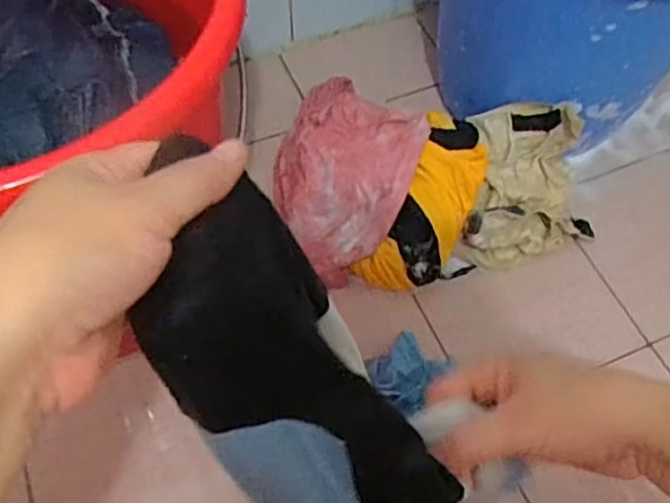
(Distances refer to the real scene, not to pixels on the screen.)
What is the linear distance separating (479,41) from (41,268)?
22.82 inches

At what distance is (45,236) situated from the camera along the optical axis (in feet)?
0.659

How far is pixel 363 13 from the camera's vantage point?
87.9cm

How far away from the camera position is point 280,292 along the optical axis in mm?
302

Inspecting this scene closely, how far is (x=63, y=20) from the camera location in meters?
0.574

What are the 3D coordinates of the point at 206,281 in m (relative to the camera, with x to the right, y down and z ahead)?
(-0.055, 0.013, 0.290)

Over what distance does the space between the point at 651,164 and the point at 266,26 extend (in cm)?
49.7

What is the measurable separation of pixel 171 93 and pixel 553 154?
45.6cm

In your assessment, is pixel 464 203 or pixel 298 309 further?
pixel 464 203

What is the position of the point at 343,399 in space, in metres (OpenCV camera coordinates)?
(0.004, 0.067, 0.310)

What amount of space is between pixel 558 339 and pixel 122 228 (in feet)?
1.894

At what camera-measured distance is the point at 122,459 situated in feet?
2.018

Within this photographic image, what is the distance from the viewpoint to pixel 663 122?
82.8 centimetres

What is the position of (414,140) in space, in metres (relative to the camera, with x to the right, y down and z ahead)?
(0.079, -0.110, 0.677)

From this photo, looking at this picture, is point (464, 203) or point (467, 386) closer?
point (467, 386)

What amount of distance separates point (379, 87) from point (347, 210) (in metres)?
0.248

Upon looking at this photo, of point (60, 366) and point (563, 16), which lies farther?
point (563, 16)

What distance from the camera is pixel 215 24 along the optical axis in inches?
16.91

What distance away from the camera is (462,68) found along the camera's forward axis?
730 millimetres

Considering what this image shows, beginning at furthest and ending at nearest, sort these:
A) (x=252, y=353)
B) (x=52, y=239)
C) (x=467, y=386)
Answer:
(x=467, y=386) > (x=252, y=353) > (x=52, y=239)

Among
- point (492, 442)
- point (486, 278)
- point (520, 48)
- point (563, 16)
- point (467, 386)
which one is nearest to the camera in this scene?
point (492, 442)

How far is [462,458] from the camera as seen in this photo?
33.5cm

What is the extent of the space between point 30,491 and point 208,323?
0.408 m
